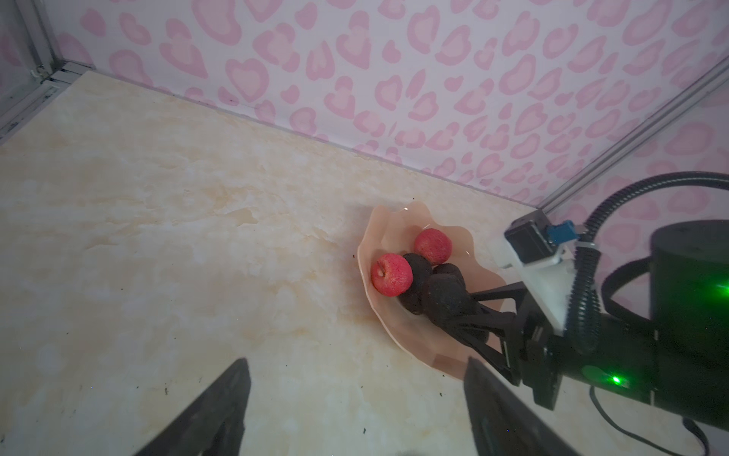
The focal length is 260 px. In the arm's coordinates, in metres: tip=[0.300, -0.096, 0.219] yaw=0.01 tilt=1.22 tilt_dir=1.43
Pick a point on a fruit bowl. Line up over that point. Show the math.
Fruit bowl: pixel (393, 228)
Where the gripper would land: (264, 434)
Error right in the picture ≈ 0.138 m
Error up in the picture ≈ 0.247 m
Picture right, in the arm's axes = (cos(yaw), sin(yaw)) = (cos(0.01), sin(0.01)) = (1.000, 0.010)
Picture up, in the arm's axes = (-sin(yaw), cos(yaw)) = (-0.010, 1.000)
Move = error right * picture right + error up * picture up = 0.138 * (1.000, 0.010) + 0.247 * (-0.010, 1.000) = (0.136, 0.248) m
Target = tip + move = (0.300, -0.096) + (0.136, 0.248) = (0.436, 0.152) m
Length of the move = sqrt(0.136^2 + 0.248^2) = 0.283 m
Lined up to begin with (within 0.02 m)? 0.283 >= 0.02, so no
